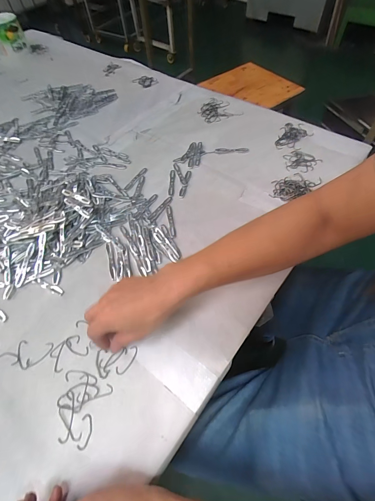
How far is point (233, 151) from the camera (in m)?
0.525
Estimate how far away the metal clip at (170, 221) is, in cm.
43.8
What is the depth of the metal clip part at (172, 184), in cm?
49.2
